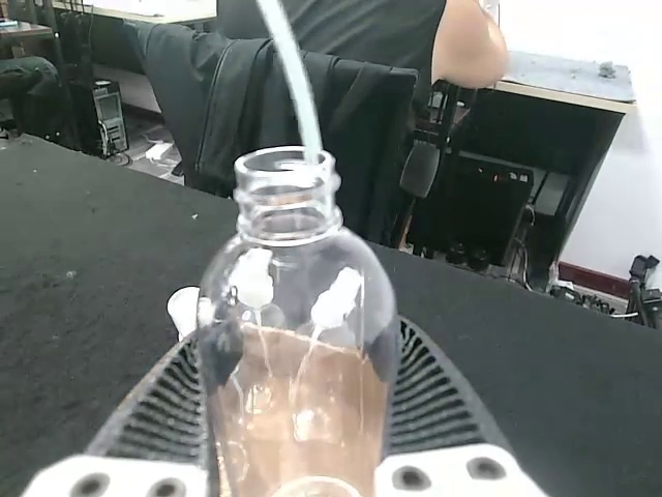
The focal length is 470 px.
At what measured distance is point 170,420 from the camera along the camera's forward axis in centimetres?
8.9

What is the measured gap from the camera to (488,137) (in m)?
1.55

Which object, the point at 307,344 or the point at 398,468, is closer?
the point at 398,468

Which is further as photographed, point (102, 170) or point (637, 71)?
point (637, 71)

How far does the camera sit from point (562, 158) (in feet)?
4.94

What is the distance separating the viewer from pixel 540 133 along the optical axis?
58.52 inches

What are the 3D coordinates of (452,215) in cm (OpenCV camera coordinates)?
(42.5, -9.3, 156.7)

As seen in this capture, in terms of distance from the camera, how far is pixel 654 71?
1.45m

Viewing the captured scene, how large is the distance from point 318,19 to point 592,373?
62.6 centimetres

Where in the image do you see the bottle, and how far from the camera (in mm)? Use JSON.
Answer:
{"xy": [298, 281], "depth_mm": 104}

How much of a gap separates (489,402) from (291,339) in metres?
0.29

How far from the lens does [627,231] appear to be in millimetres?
1554

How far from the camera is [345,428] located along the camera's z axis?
11.0 cm

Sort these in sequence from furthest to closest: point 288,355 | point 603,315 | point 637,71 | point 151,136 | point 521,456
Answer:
point 151,136 → point 637,71 → point 603,315 → point 521,456 → point 288,355

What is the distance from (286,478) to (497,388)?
283 millimetres

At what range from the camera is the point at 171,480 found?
7.5 cm

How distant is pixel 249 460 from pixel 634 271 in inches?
69.60

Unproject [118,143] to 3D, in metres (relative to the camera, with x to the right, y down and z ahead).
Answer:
(-0.913, -0.442, 2.079)
